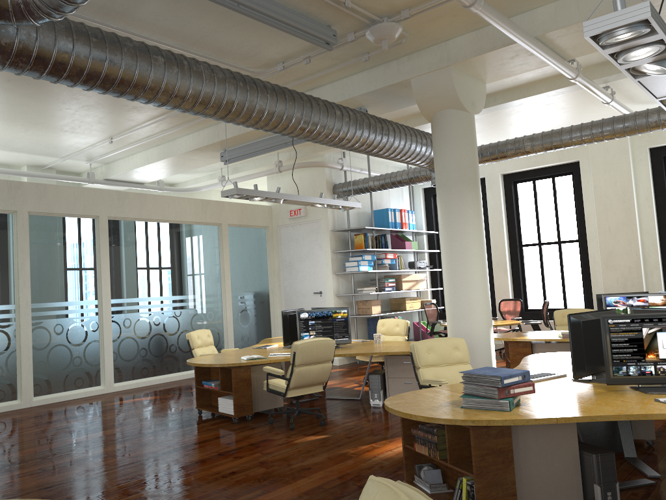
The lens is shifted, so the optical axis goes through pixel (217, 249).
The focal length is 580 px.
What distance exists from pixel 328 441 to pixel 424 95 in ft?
14.1

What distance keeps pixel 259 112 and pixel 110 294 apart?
5.18 m

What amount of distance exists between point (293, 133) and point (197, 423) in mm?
3691

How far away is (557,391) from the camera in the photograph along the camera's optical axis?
4282 mm

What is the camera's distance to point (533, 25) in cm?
616

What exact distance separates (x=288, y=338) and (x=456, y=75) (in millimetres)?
4075

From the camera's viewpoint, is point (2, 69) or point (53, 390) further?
point (53, 390)

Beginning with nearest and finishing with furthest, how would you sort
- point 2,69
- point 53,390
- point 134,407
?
point 2,69, point 134,407, point 53,390

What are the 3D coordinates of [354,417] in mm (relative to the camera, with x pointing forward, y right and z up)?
(7028, 1661, -2041)

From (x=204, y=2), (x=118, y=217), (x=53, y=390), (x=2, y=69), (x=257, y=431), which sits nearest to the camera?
(x=2, y=69)

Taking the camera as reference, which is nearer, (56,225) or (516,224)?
(56,225)

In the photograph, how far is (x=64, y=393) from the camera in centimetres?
931

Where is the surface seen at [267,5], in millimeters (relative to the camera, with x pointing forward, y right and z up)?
(5547, 479, 2349)

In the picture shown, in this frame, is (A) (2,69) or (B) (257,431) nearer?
(A) (2,69)

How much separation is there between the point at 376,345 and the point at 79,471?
458 cm

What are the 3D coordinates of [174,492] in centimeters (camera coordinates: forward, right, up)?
(469, -35, -197)

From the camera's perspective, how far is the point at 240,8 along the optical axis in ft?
17.5

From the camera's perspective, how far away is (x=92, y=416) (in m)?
7.91

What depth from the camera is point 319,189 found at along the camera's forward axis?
479 inches

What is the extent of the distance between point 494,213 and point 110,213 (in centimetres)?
871

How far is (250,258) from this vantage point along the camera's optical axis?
12.6 metres

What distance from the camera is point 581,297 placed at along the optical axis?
17.6m

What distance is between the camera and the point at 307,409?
6953 mm
